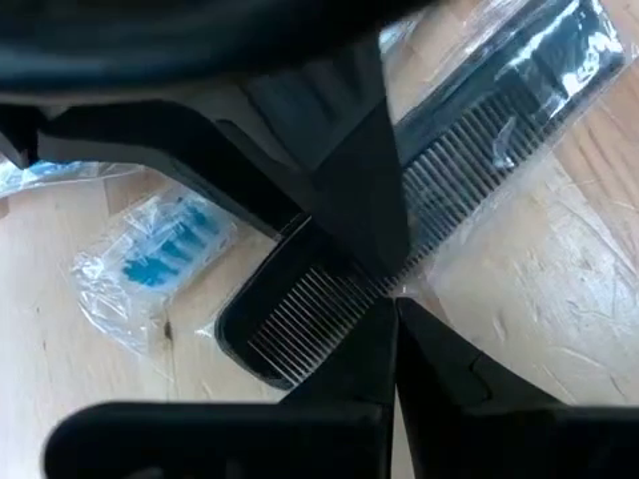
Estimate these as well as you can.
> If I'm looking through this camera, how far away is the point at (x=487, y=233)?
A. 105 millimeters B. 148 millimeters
A
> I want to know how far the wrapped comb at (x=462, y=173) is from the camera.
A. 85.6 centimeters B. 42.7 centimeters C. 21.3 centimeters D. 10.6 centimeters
D
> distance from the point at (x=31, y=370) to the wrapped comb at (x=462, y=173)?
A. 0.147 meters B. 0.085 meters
A
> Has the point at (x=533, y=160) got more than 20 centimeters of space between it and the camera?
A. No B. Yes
A
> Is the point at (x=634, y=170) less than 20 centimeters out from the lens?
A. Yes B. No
A
